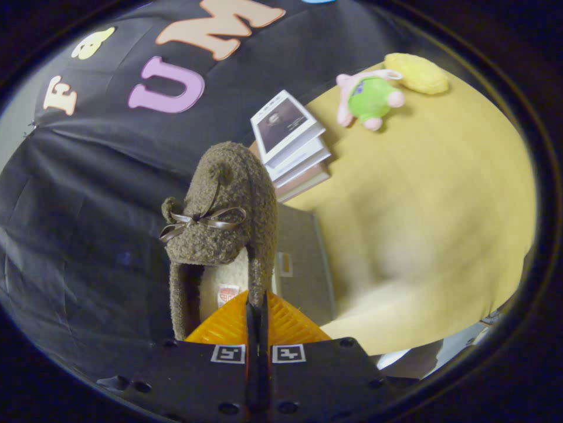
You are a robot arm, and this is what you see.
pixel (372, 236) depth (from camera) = 339 mm
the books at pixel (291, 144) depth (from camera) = 418 mm
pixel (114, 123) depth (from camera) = 562 mm
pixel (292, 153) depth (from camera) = 441 mm
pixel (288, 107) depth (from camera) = 467 mm
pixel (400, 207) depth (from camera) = 318 mm
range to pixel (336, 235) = 392 mm
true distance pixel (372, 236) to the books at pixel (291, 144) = 286 mm
